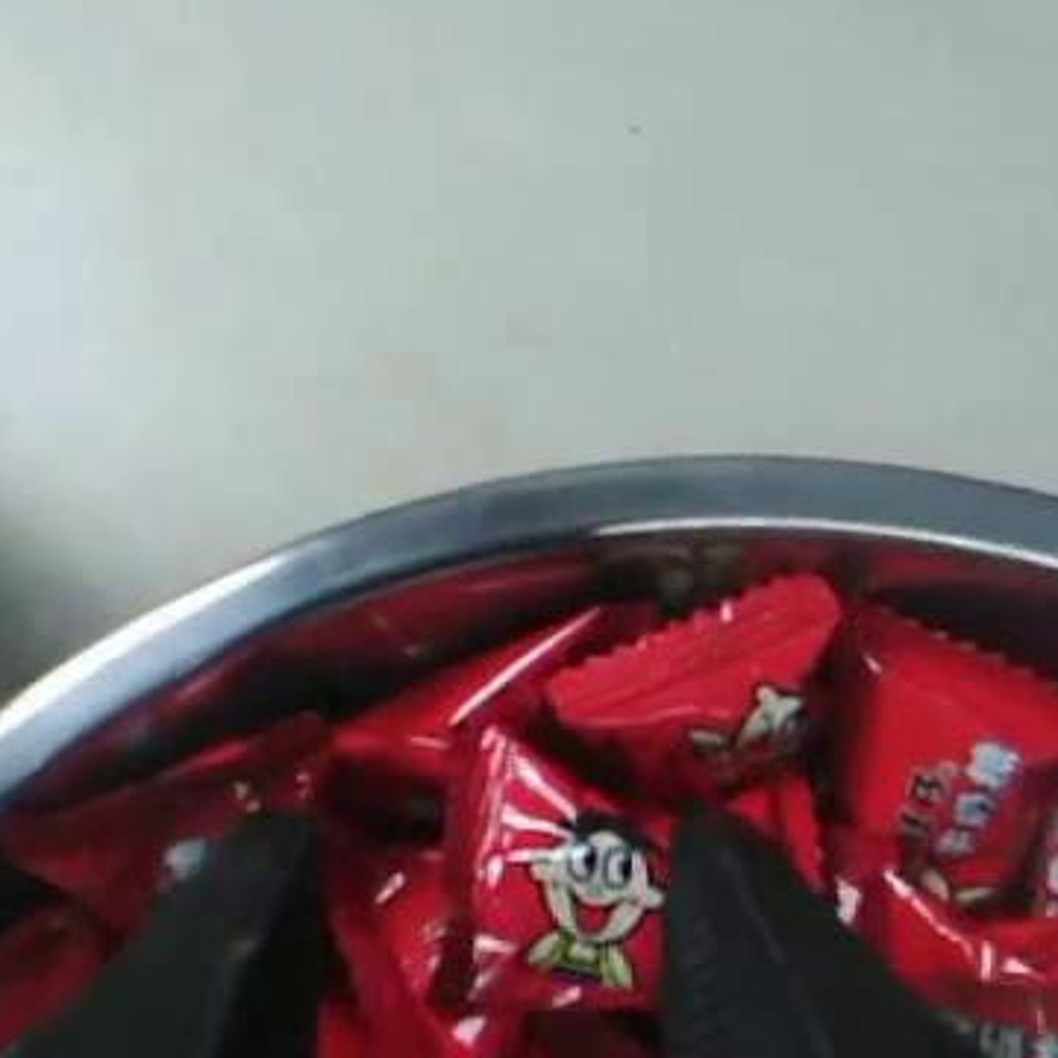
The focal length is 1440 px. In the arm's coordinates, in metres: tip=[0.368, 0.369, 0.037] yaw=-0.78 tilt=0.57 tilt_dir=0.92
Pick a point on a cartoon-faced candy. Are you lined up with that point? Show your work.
Cartoon-faced candy: pixel (586, 883)
Where the gripper would land: (508, 898)
Gap right in the image ≈ 0.007 m
Gap up in the image ≈ 0.001 m
Image right, in the arm's axes = (cos(yaw), sin(yaw)) = (cos(-0.78), sin(-0.78)) = (0.711, -0.703)
Image up, in the arm's axes = (-sin(yaw), cos(yaw)) = (0.703, 0.711)
Move = gap right · image right + gap up · image up = 0.007 · (0.711, -0.703) + 0.001 · (0.703, 0.711) = (0.006, -0.004) m
New position = tip + move = (0.368, 0.369) + (0.006, -0.004) = (0.374, 0.365) m
Length of the move = √(0.006² + (-0.004)²) = 0.007 m
Lined up (within 0.02 m)? 0.007 < 0.02, so yes
